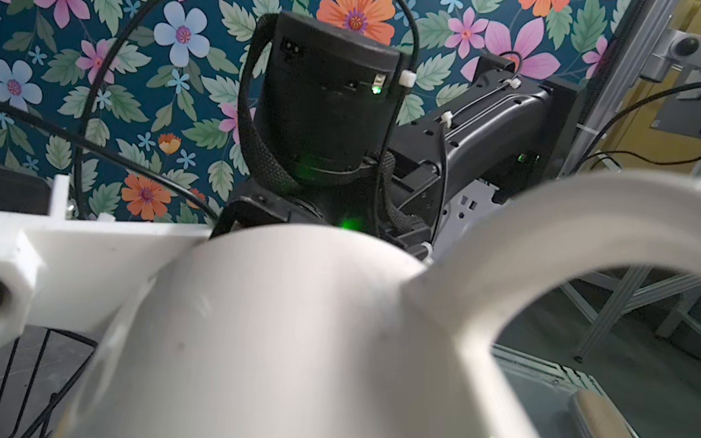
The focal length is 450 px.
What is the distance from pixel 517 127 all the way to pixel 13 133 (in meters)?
0.798

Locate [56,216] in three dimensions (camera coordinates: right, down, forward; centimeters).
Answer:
(-9.3, -0.1, 13.1)

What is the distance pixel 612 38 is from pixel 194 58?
641 millimetres

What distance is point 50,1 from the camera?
65.4 centimetres

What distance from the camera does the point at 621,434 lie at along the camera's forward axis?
29.28 inches

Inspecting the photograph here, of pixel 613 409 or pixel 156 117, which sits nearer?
pixel 156 117

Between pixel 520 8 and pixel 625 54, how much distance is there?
6.44 inches

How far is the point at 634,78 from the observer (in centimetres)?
73.5

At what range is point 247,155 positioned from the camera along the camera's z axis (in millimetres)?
201

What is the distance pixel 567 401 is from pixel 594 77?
0.514m

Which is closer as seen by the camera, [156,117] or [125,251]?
[125,251]

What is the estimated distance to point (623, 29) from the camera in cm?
72.7

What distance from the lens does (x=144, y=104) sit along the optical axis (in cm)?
72.2

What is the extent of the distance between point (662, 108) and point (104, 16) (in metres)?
0.863

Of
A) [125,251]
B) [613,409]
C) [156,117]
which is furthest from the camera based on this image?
[613,409]

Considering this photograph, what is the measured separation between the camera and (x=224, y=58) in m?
0.706

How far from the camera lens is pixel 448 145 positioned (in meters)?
0.313

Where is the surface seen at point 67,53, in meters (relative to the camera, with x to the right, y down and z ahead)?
(-0.462, -0.250, 0.683)

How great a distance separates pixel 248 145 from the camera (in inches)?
7.86

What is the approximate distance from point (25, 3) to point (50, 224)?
744 mm

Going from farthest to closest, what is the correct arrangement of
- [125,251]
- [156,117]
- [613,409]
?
[613,409] → [156,117] → [125,251]

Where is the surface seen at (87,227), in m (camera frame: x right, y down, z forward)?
(-0.083, 0.003, 0.132)
